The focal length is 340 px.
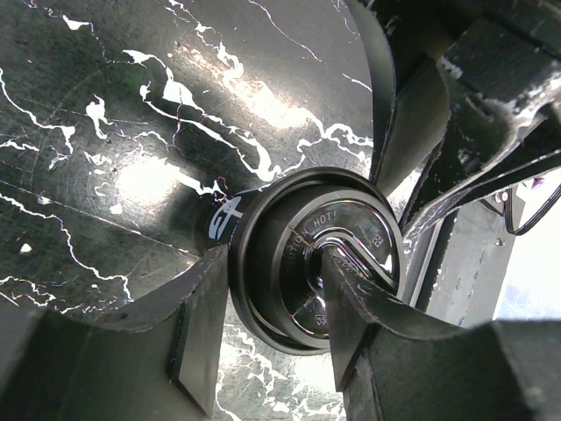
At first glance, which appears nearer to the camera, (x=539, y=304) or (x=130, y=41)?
(x=130, y=41)

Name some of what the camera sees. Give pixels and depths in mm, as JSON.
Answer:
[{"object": "lid", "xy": [351, 237], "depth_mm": 151}]

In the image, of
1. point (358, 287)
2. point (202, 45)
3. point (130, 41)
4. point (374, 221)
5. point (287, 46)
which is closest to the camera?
point (358, 287)

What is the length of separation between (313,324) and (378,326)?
0.08m

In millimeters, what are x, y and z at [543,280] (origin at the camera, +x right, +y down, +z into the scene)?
(357, 91, 462)

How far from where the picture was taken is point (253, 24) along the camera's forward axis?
0.773ft

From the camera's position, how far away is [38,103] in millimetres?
179

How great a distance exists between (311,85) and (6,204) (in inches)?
8.24

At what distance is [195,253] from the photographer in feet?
0.74

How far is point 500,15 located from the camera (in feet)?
0.22

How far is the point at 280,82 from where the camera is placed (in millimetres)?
249

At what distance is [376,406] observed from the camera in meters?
0.07

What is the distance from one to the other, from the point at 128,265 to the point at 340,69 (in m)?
0.21

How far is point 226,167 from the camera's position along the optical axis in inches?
9.16

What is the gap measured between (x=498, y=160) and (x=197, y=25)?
197mm

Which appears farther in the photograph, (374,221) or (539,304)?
(539,304)

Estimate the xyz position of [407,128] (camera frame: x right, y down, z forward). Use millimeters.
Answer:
(52, -35, 140)

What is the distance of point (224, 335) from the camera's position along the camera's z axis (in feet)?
0.79
